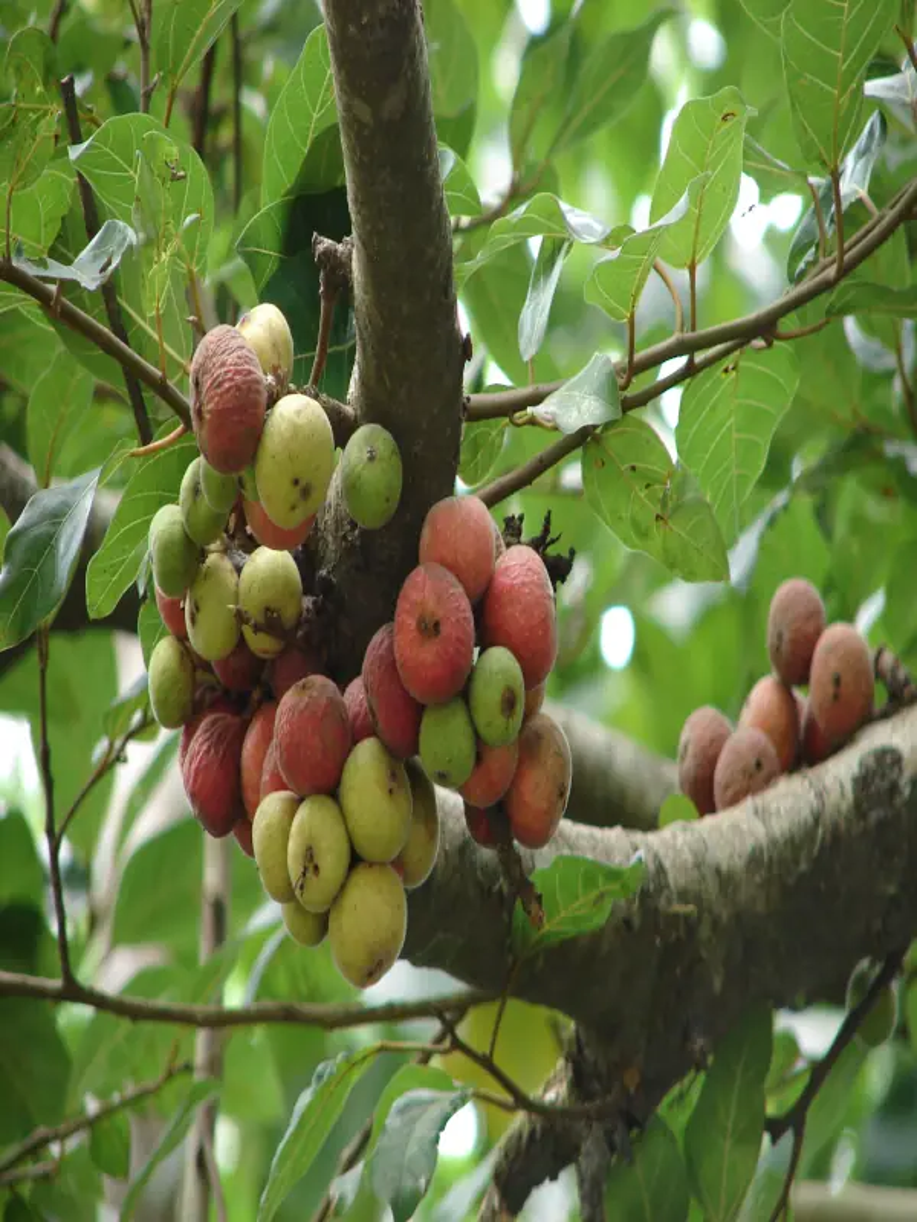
How far back from the lens is the thin twig at pixel (107, 286) (metres)? Number only. 0.717
Depth check: which is nearer the camera, pixel (362, 404) or the green leaf at pixel (734, 425)? pixel (362, 404)
The unripe green fig at pixel (294, 460) or pixel (686, 1013): which one is nearer the camera? unripe green fig at pixel (294, 460)
Which has the larger depth value, pixel (642, 940) or the cluster of figs on trunk at pixel (281, 689)? pixel (642, 940)
Not the pixel distance, the real one: how far is pixel (642, 940) from pixel (755, 753) (metres)? Number only. 0.114
